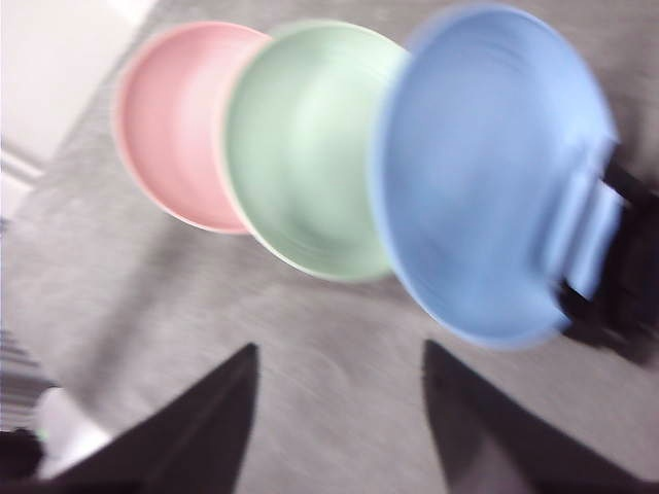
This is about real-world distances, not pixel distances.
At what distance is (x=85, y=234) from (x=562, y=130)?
1.986 feet

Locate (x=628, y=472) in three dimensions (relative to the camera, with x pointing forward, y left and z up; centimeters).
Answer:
(6.7, -4.2, -3.3)

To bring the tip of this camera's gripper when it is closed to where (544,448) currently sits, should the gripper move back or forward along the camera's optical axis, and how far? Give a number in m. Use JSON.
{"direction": "back", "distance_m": 0.051}

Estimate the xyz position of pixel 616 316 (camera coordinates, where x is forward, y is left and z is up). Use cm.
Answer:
(29.8, -17.8, -4.5)

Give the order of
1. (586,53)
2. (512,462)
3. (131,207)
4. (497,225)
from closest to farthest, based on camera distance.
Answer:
(512,462)
(497,225)
(586,53)
(131,207)

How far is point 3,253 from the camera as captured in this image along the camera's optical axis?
2.411 feet

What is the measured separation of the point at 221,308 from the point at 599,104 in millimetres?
372

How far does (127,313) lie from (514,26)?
488 millimetres

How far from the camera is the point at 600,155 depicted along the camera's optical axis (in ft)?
0.985

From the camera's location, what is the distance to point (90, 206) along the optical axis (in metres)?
0.672

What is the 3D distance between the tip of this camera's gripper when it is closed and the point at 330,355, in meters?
0.281

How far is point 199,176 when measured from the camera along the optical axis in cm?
44.7

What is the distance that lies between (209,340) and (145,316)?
4.23 inches

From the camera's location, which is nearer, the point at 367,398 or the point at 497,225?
the point at 497,225

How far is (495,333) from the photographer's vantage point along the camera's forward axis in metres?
0.283

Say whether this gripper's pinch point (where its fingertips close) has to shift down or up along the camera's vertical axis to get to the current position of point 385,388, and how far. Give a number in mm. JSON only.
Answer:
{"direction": "down", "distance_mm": 82}

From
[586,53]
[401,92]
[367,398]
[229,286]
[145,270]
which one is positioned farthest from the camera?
[145,270]

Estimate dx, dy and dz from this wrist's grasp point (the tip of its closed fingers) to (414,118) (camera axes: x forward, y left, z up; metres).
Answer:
(0.140, -0.042, 0.102)

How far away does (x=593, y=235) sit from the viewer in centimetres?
31.5

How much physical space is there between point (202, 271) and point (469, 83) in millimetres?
349

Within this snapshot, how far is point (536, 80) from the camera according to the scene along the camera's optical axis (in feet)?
0.997

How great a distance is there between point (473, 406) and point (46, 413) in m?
0.605

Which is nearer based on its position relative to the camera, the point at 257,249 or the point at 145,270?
the point at 257,249

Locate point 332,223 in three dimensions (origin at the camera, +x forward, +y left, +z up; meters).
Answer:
(0.372, 0.005, 0.017)

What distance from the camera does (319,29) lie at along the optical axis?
0.349 m

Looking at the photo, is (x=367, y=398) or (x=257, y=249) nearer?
(x=367, y=398)

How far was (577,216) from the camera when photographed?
31.2cm
